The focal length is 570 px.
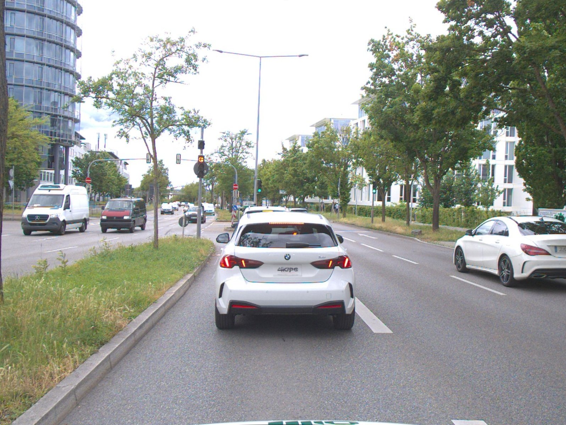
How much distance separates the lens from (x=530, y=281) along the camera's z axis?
11.1 metres

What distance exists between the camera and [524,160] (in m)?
33.3

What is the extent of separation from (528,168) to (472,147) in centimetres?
386

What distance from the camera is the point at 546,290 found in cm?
1123

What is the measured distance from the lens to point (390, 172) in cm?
3803

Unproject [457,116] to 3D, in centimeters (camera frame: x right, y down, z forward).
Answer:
(639, -333, 2083)

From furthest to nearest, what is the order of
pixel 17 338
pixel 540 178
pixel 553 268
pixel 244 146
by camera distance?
1. pixel 244 146
2. pixel 540 178
3. pixel 553 268
4. pixel 17 338

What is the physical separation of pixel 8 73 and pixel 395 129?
28.4 metres

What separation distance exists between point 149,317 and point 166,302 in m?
1.20

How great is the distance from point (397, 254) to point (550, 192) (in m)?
16.9

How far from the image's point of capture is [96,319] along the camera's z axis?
606 centimetres

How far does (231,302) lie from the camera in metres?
6.79

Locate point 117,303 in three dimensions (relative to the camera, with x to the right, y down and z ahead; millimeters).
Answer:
(-2166, 1138, 7510)

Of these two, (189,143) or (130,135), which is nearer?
(189,143)

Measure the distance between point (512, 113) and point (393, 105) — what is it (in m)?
15.1

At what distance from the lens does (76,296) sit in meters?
7.78

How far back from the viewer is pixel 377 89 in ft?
106

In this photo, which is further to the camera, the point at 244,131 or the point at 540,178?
the point at 244,131

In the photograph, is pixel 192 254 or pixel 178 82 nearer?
pixel 192 254

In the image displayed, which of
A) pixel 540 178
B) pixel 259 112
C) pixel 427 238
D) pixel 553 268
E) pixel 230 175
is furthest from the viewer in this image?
pixel 230 175

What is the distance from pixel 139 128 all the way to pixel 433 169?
67.9 feet

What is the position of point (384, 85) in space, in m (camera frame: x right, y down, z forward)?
(5.68, -6.73, 31.80)

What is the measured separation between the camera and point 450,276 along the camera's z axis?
1343 centimetres
